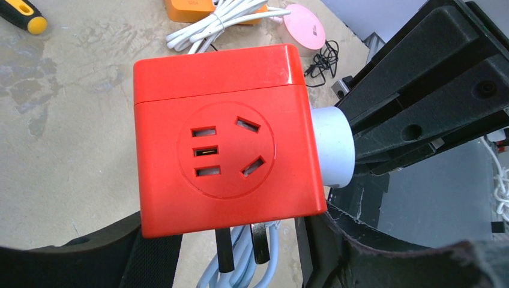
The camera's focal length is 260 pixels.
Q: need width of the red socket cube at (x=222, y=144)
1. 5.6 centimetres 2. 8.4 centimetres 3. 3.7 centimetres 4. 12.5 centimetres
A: 1. 5.6 centimetres
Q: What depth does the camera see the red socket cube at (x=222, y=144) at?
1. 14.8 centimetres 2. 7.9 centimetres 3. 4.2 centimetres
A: 2. 7.9 centimetres
